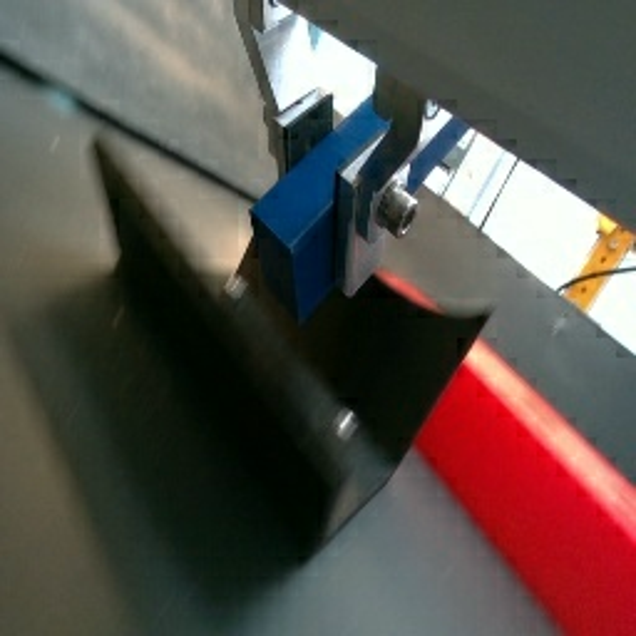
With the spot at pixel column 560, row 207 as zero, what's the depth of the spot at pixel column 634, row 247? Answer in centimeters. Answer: around -56.9 cm
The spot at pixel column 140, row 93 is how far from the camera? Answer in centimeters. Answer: around 32.4 cm
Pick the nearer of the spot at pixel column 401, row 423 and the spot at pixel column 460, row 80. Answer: the spot at pixel column 460, row 80
